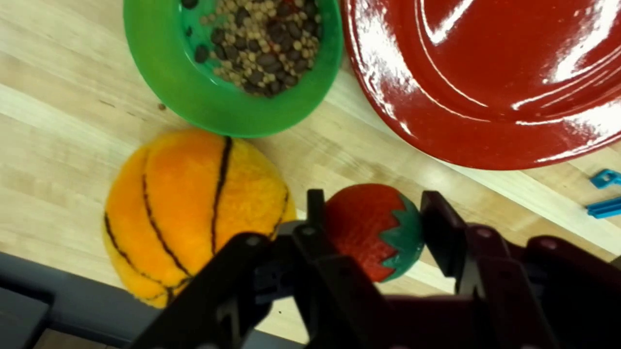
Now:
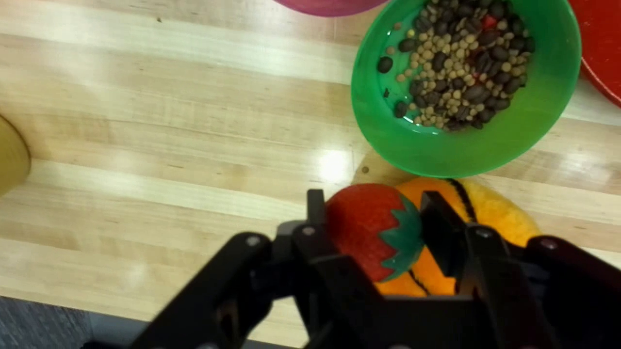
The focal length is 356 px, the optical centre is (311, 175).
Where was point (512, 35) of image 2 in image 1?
[305, 15]
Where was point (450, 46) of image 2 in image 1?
[252, 5]
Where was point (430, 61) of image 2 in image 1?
[233, 13]
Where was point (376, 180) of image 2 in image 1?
[171, 120]
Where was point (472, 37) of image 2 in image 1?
[272, 3]
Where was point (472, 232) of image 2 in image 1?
on the gripper
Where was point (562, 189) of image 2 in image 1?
[336, 175]
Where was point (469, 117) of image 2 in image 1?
[262, 84]
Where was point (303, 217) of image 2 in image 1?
[90, 138]
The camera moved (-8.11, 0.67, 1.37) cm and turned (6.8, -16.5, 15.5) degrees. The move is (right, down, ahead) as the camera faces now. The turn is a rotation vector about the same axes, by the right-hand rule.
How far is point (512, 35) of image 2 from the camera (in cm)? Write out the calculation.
Match in image 1: (305, 15)
Lens distortion: small
Corrected for the turn = (305, 15) rotated by (-6.8, 16.5, -15.5) degrees = (370, 54)
Disparity in x = 370 - 512 = -142 px
Pixels from centre = 370 - 311 = 59 px
Depth = (focal length * move right - pixels from centre * move ahead) / disparity = (356 * (-8.11) - 59 * 1.37) / (-142) = (-2887.16 - 80.83) / (-142) = -2967.99 / (-142) = 20.9 cm
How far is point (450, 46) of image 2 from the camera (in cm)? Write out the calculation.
Match in image 1: (252, 5)
Lens distortion: small
Corrected for the turn = (252, 5) rotated by (-6.8, 16.5, -15.5) degrees = (319, 64)
Disparity in x = 319 - 450 = -131 px
Pixels from centre = 319 - 311 = 8 px
Depth = (focal length * move right - pixels from centre * move ahead) / disparity = (356 * (-8.11) - 8 * 1.37) / (-131) = (-2887.16 - 10.96) / (-131) = -2898.12 / (-131) = 22.1 cm
